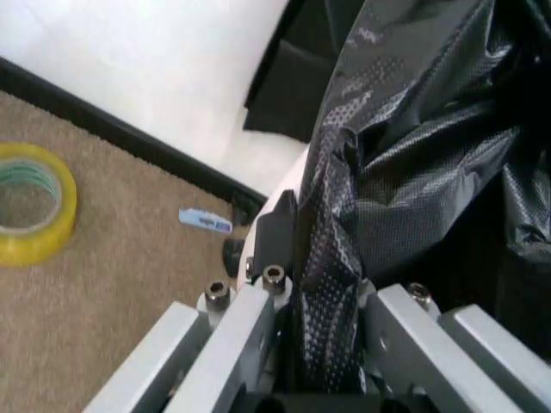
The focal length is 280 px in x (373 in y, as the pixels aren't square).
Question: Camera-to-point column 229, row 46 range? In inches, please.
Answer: 15.5 in

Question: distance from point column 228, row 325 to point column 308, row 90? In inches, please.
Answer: 13.8 in

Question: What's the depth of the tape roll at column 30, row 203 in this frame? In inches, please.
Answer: 15.8 in

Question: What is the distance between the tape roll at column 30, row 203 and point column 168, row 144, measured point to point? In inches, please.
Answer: 8.3 in

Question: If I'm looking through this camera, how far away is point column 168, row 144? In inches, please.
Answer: 20.2 in

